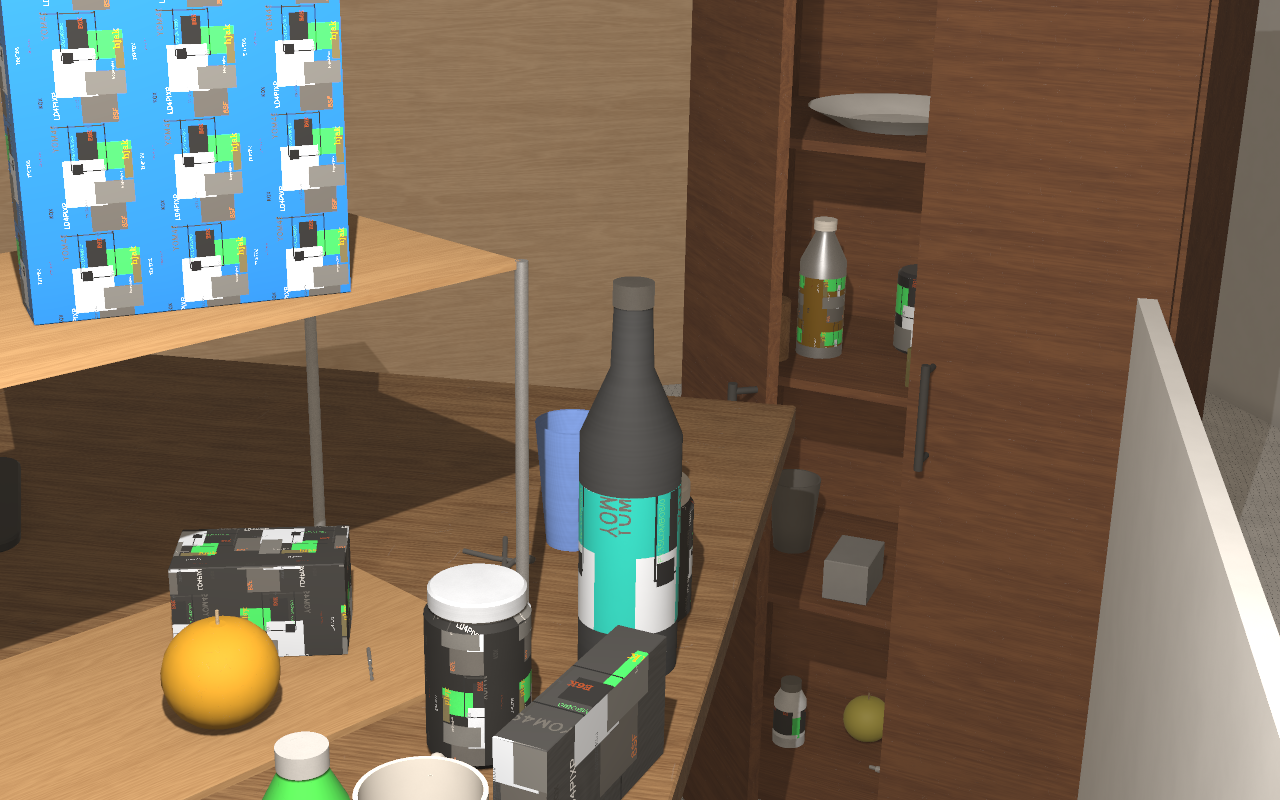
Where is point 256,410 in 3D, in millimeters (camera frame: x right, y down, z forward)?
(-413, 11, 1823)

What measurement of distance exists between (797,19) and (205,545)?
134.1cm

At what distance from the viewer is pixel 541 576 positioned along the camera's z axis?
4.734 ft

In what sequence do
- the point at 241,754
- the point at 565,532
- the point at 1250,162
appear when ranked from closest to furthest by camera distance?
1. the point at 241,754
2. the point at 565,532
3. the point at 1250,162

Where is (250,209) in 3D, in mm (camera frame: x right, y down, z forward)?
(-246, -120, 1069)

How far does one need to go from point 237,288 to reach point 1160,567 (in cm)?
81.6

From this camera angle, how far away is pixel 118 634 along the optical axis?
1316 millimetres

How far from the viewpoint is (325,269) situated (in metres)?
1.103

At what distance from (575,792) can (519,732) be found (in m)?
0.061

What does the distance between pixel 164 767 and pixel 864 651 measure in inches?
63.40

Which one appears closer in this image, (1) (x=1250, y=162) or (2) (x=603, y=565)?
(2) (x=603, y=565)

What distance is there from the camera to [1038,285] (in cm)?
196.9

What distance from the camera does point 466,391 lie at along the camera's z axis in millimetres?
1896

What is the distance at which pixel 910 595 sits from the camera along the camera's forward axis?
7.091ft

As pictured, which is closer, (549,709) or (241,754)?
(549,709)

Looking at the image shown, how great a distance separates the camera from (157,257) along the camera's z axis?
1052 mm

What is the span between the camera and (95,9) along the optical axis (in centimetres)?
99.2
